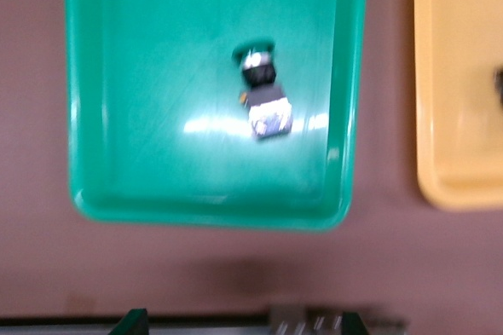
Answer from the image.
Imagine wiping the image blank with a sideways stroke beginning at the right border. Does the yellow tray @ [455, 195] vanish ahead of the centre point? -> yes
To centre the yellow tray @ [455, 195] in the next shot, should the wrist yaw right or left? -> right
